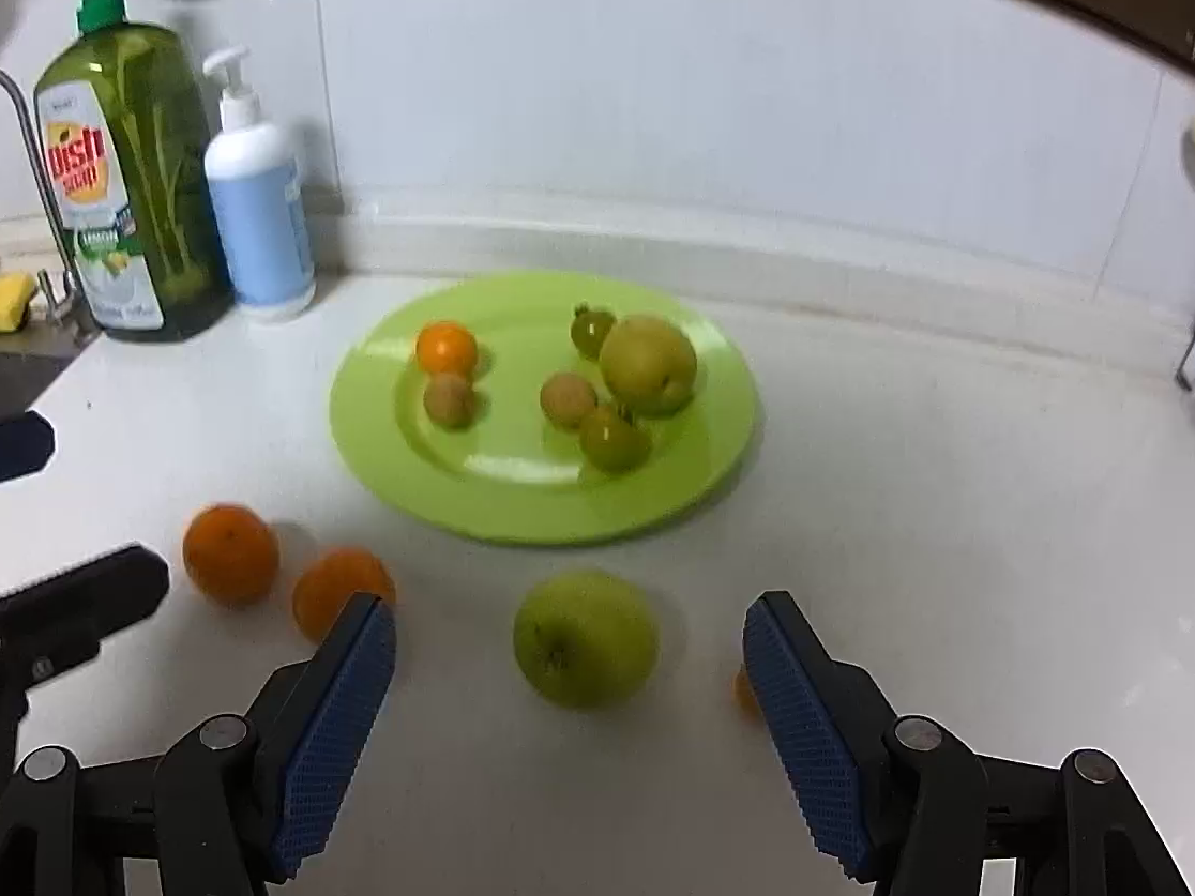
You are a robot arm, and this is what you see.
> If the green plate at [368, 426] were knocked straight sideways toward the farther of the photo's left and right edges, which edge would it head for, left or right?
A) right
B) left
A
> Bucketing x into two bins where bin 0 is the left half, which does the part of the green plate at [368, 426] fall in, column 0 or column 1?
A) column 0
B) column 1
A
